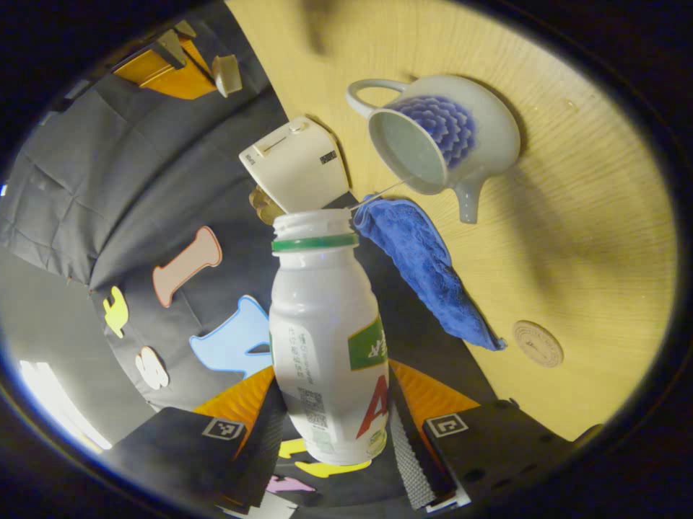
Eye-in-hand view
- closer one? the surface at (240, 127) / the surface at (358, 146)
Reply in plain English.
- Going with the surface at (358, 146).
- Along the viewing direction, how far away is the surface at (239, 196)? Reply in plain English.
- About 61.4 centimeters.
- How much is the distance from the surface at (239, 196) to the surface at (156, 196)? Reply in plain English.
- I get 33.4 centimeters.
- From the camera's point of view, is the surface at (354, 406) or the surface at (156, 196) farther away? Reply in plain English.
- It would be the surface at (156, 196).
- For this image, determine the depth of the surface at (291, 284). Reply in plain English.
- Close to 9.0 centimeters.
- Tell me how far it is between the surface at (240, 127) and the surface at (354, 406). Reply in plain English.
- Looks like 75.7 centimeters.
